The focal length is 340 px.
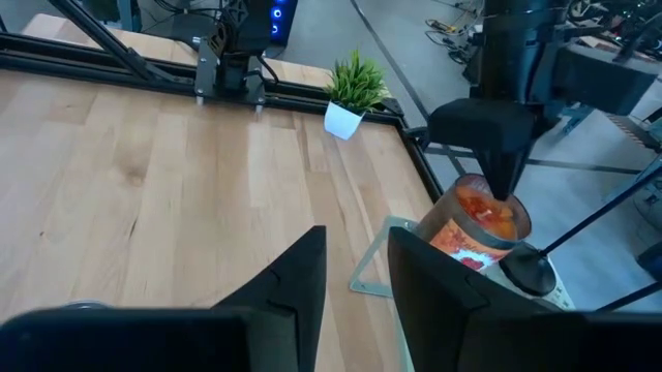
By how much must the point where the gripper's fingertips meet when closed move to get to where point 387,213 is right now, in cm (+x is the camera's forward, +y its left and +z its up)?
(45.5, -8.7, -3.0)

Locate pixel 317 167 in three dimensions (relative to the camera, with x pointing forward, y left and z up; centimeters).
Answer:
(58.5, 2.1, 2.9)

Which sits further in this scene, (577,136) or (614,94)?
(577,136)

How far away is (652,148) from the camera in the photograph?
3427 mm

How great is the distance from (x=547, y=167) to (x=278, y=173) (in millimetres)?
2838

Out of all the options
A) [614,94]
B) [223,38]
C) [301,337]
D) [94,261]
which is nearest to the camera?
[301,337]

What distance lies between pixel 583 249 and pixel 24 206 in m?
2.611

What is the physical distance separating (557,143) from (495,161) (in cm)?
341.1

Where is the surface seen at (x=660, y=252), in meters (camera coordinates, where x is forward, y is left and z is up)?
(2.048, -2.034, -0.419)

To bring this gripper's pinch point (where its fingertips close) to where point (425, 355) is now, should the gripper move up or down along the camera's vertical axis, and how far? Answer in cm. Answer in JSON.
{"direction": "down", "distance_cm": 2.1}

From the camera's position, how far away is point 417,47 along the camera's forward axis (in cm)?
366.1

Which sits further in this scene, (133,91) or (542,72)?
(133,91)

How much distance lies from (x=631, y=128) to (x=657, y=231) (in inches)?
67.26

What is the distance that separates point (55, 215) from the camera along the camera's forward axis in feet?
1.273

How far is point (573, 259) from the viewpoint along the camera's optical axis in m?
1.978

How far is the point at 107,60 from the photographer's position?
570mm

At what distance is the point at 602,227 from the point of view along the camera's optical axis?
2.316 meters

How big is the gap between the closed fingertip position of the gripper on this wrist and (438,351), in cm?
4.4

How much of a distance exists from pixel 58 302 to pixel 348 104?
0.488 metres

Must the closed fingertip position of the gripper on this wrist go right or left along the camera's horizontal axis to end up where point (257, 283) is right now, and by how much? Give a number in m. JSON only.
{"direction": "left", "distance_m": 0.025}

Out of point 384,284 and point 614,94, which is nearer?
point 614,94

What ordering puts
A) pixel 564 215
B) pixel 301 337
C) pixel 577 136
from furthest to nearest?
pixel 577 136, pixel 564 215, pixel 301 337

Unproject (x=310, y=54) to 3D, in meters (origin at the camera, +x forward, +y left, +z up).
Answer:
(2.751, 0.148, 1.069)

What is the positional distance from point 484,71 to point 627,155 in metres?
4.239

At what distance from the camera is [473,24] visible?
4545 millimetres

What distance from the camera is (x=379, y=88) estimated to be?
599 mm

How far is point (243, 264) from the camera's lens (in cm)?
42.3
